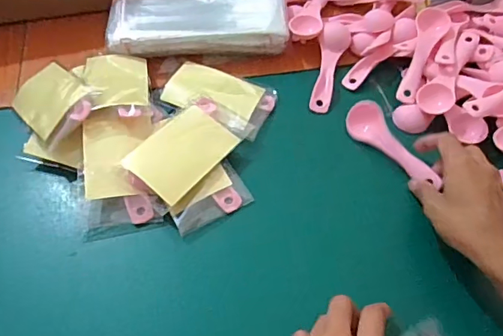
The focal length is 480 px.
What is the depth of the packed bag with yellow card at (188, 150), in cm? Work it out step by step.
Edge pixels: (146, 186), (214, 119)
Actual span across the view ≈ 8.7 cm
Apparent span = √((214 - 146)² + (186 - 119)²) = 95 px
Depth = focal length · actual span / apparent span = 480 · 8.7 / 95 = 44.0 cm
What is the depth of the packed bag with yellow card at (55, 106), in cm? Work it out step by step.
Edge pixels: (27, 126), (81, 78)
Actual span across the view ≈ 6.7 cm
Apparent span = √((81 - 27)² + (126 - 78)²) = 72 px
Depth = focal length · actual span / apparent span = 480 · 6.7 / 72 = 44.7 cm
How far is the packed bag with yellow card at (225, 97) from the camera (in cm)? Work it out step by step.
Edge pixels: (172, 75), (266, 119)
Actual span across the view ≈ 10.6 cm
Apparent span = √((266 - 172)² + (119 - 75)²) = 104 px
Depth = focal length · actual span / apparent span = 480 · 10.6 / 104 = 48.9 cm
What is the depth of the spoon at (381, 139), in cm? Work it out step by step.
Edge pixels: (361, 101), (437, 189)
Actual span across the view ≈ 11.0 cm
Apparent span = √((437 - 361)² + (189 - 101)²) = 116 px
Depth = focal length · actual span / apparent span = 480 · 11.0 / 116 = 45.5 cm
